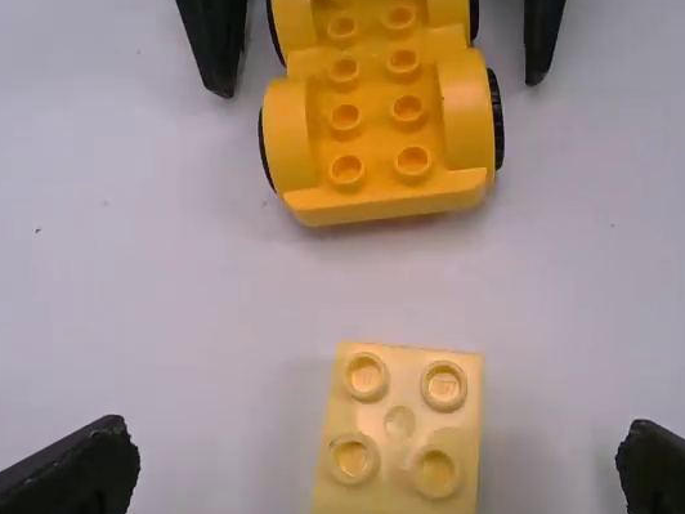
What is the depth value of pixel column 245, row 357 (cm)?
13.5 centimeters

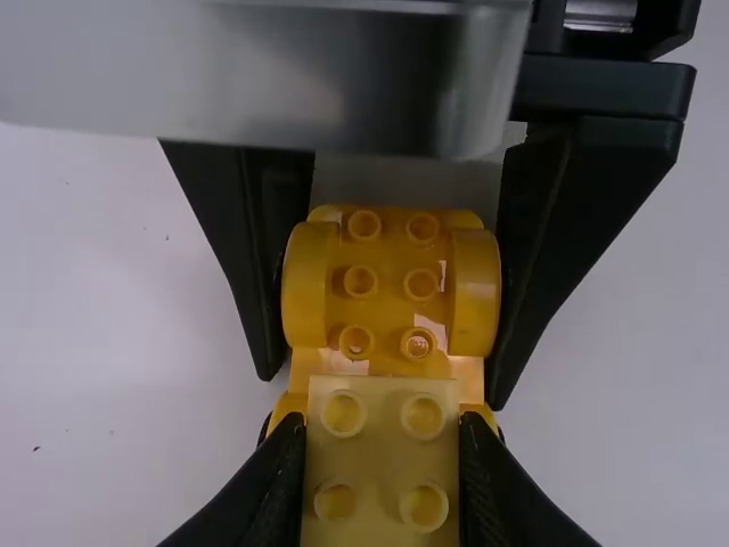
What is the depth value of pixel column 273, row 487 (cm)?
6.7 centimeters

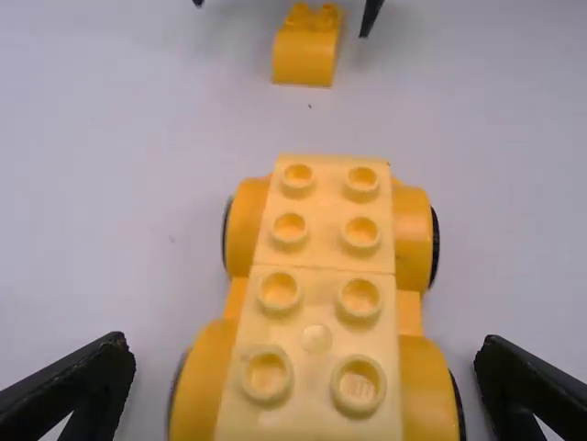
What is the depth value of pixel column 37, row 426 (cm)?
6.3 centimeters

